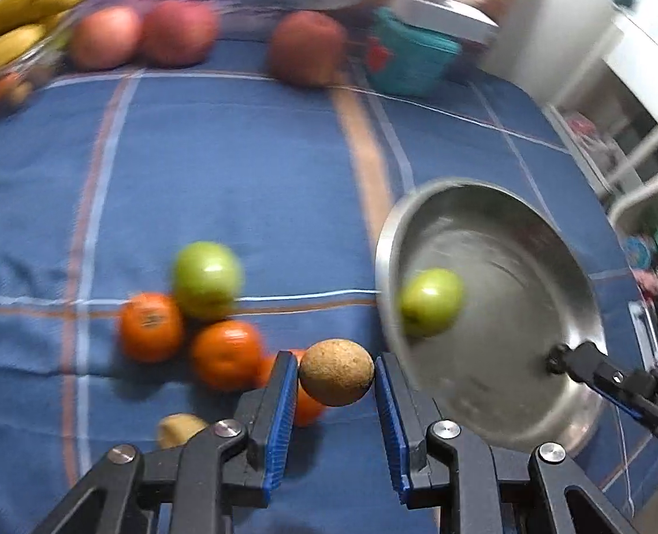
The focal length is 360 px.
distance from camera to point [101, 420] = 14.5 cm.
direct distance point [153, 268]–point [101, 420] = 9.4 cm.
closer: point [153, 268] or point [191, 270] = Point [191, 270].
point [86, 290] to point [361, 445] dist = 18.3 cm.
line length point [545, 382] to point [191, 270] = 27.3 cm.
viewer distance to point [86, 290] = 17.2 cm.
